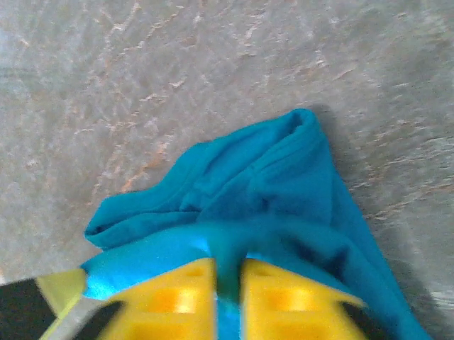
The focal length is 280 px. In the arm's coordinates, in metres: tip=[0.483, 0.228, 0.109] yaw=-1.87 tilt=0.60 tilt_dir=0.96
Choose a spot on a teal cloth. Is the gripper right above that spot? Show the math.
Teal cloth: pixel (259, 193)
Going straight down, the gripper lands at: (301, 202)
Gap right in the picture ≈ -0.024 m
Gap up in the picture ≈ 0.001 m
Picture right, in the arm's axes = (cos(yaw), sin(yaw)) = (cos(-1.87), sin(-1.87)) = (-0.295, -0.956)
Picture up, in the arm's axes = (-sin(yaw), cos(yaw)) = (0.956, -0.295)
Move = gap right × picture right + gap up × picture up = -0.024 × (-0.295, -0.956) + 0.001 × (0.956, -0.295) = (0.008, 0.023) m
Goal = tip + move = (0.483, 0.228) + (0.008, 0.023) = (0.491, 0.251) m
Length of the move = √(0.008² + 0.023²) = 0.024 m
Lined up (within 0.02 m)? 0.024 ≥ 0.02, so no
